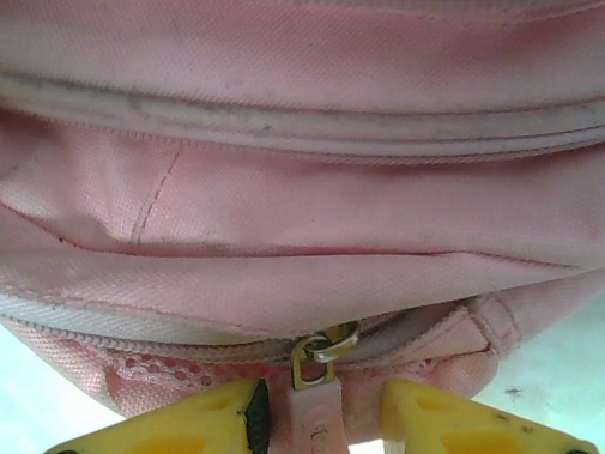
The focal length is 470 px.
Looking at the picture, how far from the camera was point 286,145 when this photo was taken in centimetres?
7.9

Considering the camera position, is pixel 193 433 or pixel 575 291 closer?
pixel 193 433

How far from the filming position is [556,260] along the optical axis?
84 mm

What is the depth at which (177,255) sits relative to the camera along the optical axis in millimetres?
88

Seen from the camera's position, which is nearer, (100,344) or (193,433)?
(193,433)

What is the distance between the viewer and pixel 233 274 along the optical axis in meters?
0.084

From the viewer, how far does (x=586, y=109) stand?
76 millimetres

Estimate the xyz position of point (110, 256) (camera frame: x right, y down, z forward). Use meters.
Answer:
(-0.035, 0.005, 0.087)

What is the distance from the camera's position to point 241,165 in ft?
0.287

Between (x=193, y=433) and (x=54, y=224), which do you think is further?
(x=54, y=224)

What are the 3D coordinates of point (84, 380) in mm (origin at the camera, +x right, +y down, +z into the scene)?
(-45, 32, 99)

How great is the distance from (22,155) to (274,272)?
0.054m

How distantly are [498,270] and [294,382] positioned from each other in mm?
45

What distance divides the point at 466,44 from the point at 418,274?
39 millimetres

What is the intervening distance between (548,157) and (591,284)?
32mm

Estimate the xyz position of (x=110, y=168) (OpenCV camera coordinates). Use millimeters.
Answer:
(-36, -11, 89)

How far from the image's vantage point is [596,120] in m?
0.076

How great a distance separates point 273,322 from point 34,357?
0.109 m

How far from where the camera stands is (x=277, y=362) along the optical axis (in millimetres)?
98

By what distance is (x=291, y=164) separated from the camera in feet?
0.288

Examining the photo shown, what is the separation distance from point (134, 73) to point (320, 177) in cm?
3.6
